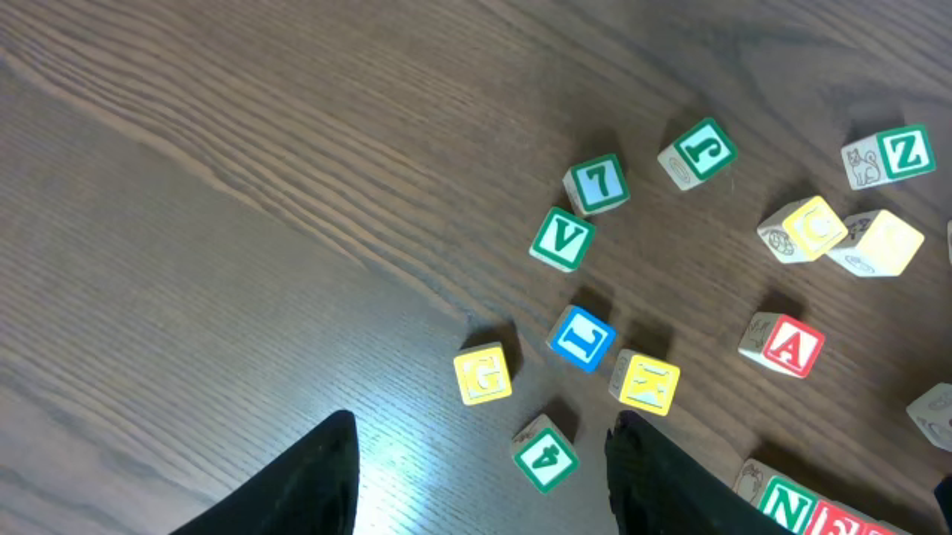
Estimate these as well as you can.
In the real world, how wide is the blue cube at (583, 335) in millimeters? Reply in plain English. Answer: I'd put it at 35 millimetres.
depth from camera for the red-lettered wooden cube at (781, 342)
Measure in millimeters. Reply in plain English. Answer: Around 286 millimetres.
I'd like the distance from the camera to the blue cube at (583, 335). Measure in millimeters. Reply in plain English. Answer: Roughly 290 millimetres from the viewpoint.
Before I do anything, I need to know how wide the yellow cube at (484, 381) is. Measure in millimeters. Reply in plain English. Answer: I'd put it at 30 millimetres.
